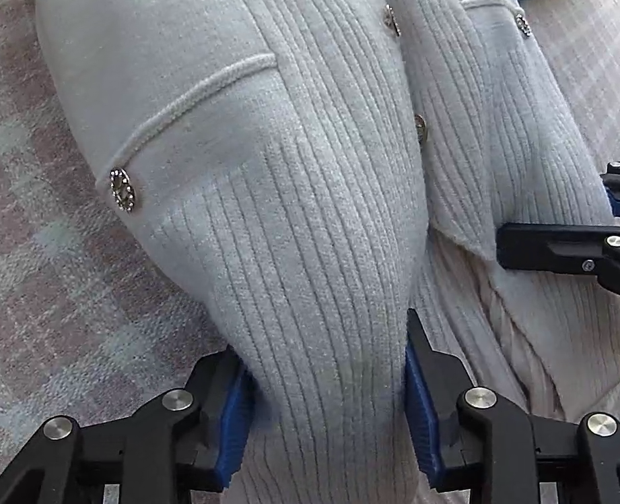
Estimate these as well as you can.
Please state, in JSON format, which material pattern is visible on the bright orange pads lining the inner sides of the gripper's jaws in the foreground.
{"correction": "The pads on the inner sides of the jaws are blue, not bright orange.", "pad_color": "blue", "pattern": "fine ridges"}
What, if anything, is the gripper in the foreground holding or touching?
A light grey ribbed knit garment.
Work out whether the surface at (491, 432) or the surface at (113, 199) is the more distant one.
The farther one is the surface at (113, 199).
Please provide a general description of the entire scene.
A light grey ribbed knit garment with ornate metallic buttons lies on a plaid fabric surface in muted tones. Black gripper jaws with blue inner pads are positioned around part of the garment in the foreground. Parts of another black mechanical device are visible at the right edge.
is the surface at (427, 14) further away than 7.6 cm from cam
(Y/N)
Y
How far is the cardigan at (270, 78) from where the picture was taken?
Looks like 8.9 cm.
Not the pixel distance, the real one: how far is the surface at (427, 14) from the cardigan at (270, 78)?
Somewhere around 6.7 cm.
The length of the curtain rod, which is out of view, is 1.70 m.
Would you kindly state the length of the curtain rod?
The length of the curtain rod is 1.70 m.
